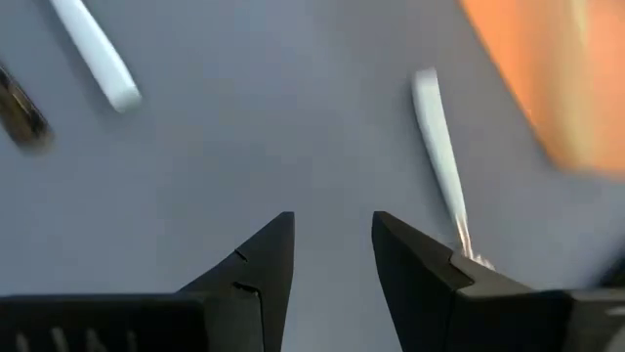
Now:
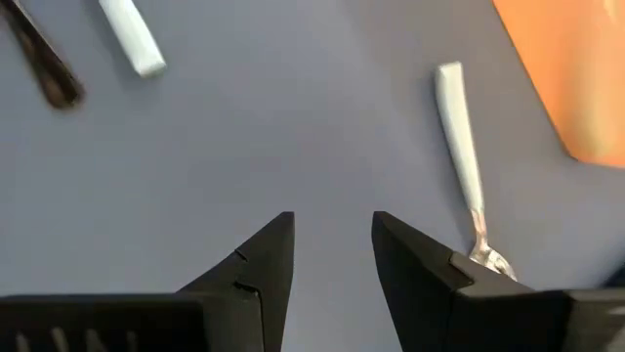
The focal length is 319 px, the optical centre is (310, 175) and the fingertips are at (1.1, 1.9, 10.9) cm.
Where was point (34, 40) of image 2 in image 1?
[7, 87]
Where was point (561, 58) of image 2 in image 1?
[533, 60]
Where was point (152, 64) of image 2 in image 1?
[126, 95]
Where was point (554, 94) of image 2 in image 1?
[530, 97]
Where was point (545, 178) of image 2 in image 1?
[528, 182]
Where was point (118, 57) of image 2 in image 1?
[90, 85]
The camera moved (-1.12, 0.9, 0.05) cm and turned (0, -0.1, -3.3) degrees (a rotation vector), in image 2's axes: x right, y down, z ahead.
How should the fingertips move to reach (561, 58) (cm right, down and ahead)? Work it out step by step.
In image 1: (533, 60)
Lens distortion: small
Without the rotation = (533, 60) rotated by (0, 0.1, 3.3) degrees = (540, 73)
Disparity in x = 540 - 561 = -21 px
Pixels from centre = 540 - 310 = 230 px
Depth = (focal length * move right - pixels from centre * move ahead) / disparity = (319 * (-1.12) - 230 * 0.05) / (-21) = (-357.28 - 11.5) / (-21) = -368.78 / (-21) = 17.6 cm
Right of the camera ~ 14.1 cm
Down from the camera ~ -6.5 cm
From the fingertips = (right, down, depth) - fingertips = (14.1, -6.5, 17.6) - (1.1, 1.9, 10.9) = (13.0, -8.4, 6.7) cm
If I closed now, would that point be between the fingertips? no
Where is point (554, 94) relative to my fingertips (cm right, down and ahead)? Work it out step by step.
In image 1: (530, 97)
Lens distortion: small
Without the rotation = (530, 97) rotated by (0, 0.1, 3.3) degrees = (535, 110)
Disparity in x = 535 - 554 = -19 px
Pixels from centre = 535 - 310 = 225 px
Depth = (focal length * move right - pixels from centre * move ahead) / disparity = (319 * (-1.12) - 225 * 0.05) / (-19) = (-357.28 - 11.25) / (-19) = -368.53 / (-19) = 19.4 cm
Right of the camera ~ 15.0 cm
Down from the camera ~ -5.0 cm
From the fingertips = (right, down, depth) - fingertips = (15.0, -5.0, 19.4) - (1.1, 1.9, 10.9) = (13.9, -6.9, 8.5) cm
If I closed now, would that point be between the fingertips? no
